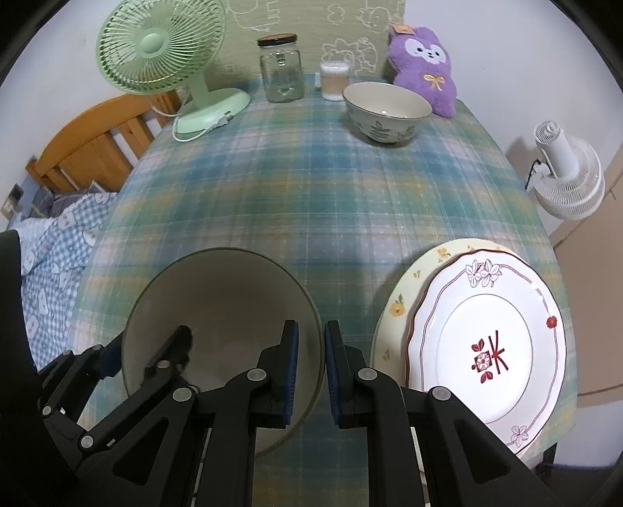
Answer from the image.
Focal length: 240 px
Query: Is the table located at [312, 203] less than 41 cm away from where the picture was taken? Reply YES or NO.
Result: YES.
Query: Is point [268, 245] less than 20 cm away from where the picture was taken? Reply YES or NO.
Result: NO.
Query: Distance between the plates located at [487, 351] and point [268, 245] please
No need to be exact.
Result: ~23 cm.
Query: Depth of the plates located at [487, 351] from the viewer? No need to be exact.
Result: ~15 cm.
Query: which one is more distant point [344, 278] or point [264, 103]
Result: Point [264, 103].
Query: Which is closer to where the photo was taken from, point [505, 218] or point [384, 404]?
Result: Point [384, 404].
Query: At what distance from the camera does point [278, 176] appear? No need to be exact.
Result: ~28 cm.
